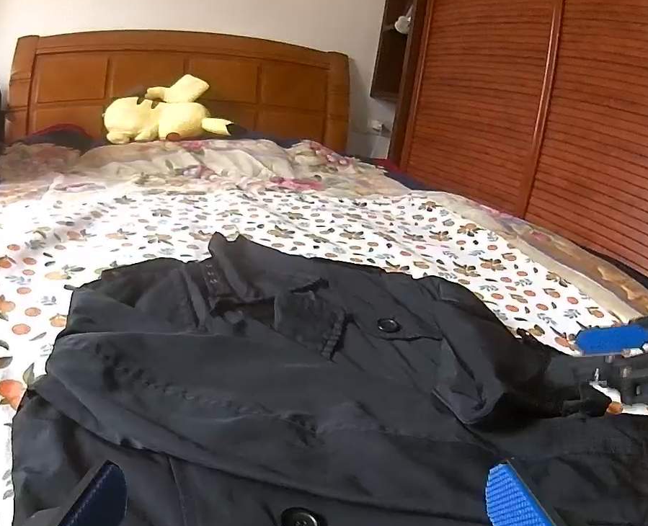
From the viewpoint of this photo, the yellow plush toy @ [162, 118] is one hundred fifty-one centimetres away.
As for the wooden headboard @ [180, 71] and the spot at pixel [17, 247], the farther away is the wooden headboard @ [180, 71].
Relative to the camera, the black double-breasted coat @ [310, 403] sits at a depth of thirty-two centimetres.
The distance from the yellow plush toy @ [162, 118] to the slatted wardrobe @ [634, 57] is one hundred fifty-two centimetres.
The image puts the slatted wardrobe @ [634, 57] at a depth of eighty-two centimetres.
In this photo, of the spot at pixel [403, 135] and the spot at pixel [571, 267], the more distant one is the spot at pixel [403, 135].
